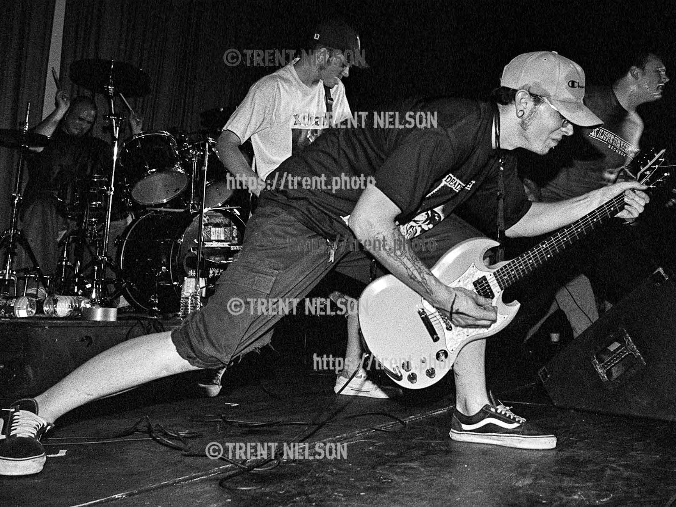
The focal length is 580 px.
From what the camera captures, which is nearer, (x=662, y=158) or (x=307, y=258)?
(x=307, y=258)

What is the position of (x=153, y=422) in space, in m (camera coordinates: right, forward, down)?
(-0.84, 2.61, 0.76)

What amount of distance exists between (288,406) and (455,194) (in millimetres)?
1493

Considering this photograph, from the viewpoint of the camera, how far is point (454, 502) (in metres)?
1.69

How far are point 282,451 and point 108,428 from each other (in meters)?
0.87

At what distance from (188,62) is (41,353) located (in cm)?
489

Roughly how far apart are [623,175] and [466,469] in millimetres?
1916

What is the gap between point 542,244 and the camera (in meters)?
2.69

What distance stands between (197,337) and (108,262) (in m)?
3.58

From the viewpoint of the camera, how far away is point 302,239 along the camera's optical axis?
212 cm

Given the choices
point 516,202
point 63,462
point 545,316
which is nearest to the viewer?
point 63,462

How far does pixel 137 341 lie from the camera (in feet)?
6.76

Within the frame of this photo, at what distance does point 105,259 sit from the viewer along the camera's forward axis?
5046mm

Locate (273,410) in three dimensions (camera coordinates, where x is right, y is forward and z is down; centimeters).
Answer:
(-33, 297, 81)

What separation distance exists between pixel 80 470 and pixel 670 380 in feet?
8.44

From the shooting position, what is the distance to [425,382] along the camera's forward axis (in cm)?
247

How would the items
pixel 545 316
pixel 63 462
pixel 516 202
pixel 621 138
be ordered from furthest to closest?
1. pixel 545 316
2. pixel 621 138
3. pixel 516 202
4. pixel 63 462

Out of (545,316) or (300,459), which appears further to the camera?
(545,316)

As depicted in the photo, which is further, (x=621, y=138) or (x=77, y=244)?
(x=77, y=244)

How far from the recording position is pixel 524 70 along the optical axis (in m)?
2.29

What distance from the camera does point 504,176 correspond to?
2.55m

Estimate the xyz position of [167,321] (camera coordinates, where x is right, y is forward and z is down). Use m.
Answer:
(-1.15, 3.89, 0.46)

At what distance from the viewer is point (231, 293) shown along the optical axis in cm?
196
